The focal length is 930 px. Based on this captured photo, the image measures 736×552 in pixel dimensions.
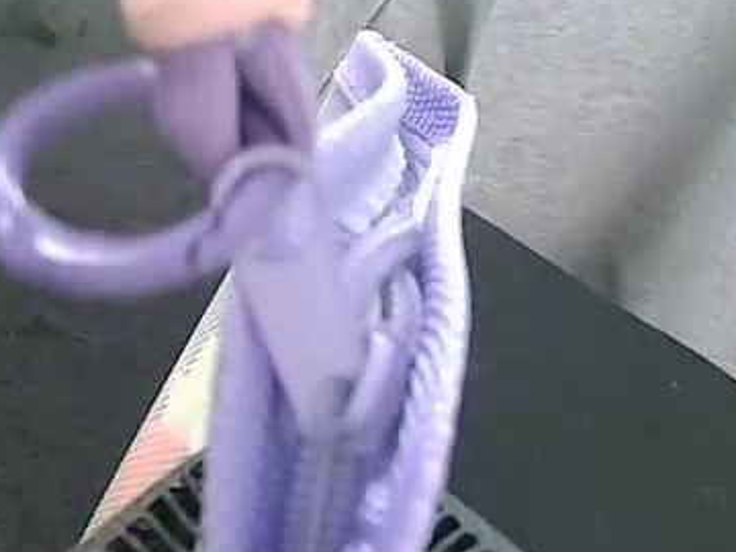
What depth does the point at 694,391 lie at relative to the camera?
1.518 ft

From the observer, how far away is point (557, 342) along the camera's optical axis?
468 mm

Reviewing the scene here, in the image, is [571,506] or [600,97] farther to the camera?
[600,97]

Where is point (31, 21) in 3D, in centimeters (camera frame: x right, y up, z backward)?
(-21.7, 16.4, -59.6)

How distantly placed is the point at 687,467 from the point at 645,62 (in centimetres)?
30.7

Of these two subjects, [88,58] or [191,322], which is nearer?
[191,322]

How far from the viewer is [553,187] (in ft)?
2.22

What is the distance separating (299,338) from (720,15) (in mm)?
568

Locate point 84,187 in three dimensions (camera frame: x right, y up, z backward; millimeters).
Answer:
(-145, 45, -470)

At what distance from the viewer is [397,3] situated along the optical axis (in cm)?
69.6

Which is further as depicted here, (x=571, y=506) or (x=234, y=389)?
(x=571, y=506)

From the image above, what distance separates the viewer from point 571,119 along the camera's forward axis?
65.4 centimetres

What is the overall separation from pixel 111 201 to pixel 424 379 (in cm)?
39.4

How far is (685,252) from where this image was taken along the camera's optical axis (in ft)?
2.08

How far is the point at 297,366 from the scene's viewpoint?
0.311 ft

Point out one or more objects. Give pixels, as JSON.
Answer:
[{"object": "pull ring", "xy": [60, 203]}]

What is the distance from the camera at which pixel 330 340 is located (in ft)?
0.31
